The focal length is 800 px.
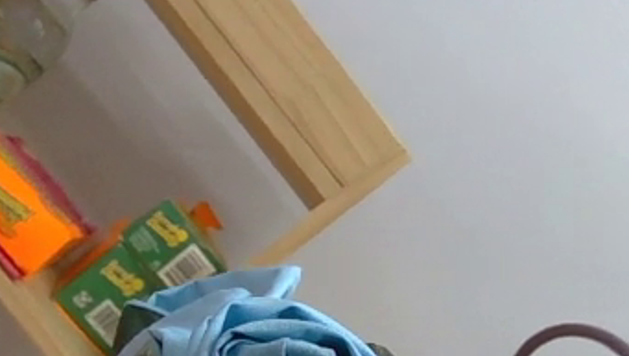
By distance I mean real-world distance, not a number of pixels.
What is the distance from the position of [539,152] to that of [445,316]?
7.36 inches

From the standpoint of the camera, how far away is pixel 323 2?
0.813 metres

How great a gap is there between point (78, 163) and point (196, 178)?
4.68 inches

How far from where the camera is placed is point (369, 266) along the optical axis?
2.595 feet

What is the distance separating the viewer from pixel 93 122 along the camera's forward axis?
0.799m

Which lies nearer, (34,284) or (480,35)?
(34,284)

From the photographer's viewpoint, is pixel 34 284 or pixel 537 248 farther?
pixel 537 248

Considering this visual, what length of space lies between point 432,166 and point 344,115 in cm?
27.7

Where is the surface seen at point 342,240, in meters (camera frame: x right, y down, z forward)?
(0.027, 0.063, 0.792)

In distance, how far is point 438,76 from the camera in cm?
80.9

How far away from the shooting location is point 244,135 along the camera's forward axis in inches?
31.75

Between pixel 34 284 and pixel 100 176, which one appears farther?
pixel 100 176

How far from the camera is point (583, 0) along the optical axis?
0.819 meters

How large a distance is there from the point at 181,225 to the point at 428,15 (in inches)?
14.53

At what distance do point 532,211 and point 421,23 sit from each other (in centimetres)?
21.6

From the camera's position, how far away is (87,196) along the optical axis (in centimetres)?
79.0

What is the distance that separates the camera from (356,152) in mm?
542

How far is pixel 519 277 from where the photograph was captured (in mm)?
795

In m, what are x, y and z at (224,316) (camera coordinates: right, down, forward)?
(-0.014, 0.021, 0.121)

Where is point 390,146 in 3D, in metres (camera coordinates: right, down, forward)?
(0.050, -0.020, 0.543)

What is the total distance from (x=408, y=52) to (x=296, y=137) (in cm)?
30.4
